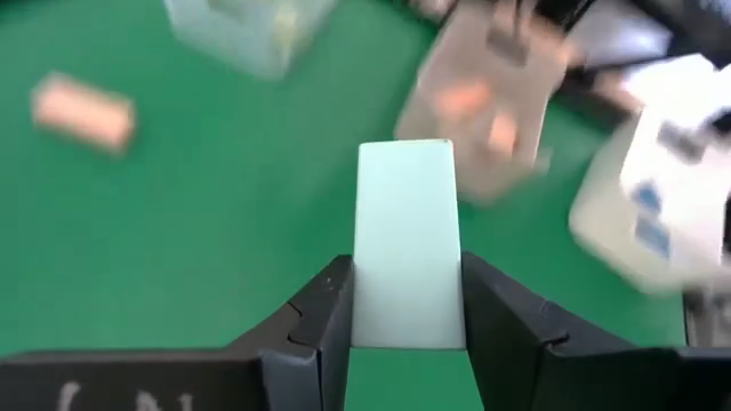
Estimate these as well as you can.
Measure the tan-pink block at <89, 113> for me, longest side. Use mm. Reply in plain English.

I'd say 85 mm.

